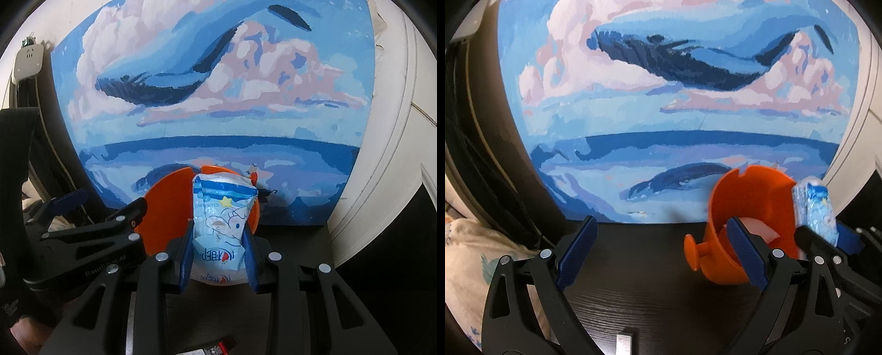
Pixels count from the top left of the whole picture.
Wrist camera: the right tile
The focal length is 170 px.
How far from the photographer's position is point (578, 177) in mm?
205

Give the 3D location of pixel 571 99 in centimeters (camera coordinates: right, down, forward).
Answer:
(-9.1, -7.5, 13.8)

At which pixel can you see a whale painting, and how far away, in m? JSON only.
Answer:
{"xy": [664, 95], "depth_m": 0.140}

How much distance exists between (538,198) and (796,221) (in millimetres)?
426

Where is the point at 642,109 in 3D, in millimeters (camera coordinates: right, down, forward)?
(-19, -61, 149)

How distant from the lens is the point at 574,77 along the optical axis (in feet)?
0.403

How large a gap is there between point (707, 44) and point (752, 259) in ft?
0.519

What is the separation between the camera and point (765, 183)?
0.167 metres

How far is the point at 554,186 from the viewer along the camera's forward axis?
0.719ft

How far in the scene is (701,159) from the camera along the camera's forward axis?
0.615 ft

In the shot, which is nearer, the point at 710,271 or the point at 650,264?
the point at 710,271

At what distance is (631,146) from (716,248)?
0.425 feet

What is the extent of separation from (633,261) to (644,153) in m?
0.168

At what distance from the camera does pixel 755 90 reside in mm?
130

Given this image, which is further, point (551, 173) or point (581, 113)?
point (551, 173)

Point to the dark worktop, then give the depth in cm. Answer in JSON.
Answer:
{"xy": [641, 295], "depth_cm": 19.6}

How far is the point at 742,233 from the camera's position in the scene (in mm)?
86

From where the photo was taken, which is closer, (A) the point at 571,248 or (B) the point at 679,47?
(A) the point at 571,248

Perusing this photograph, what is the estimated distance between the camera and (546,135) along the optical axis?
0.163 meters
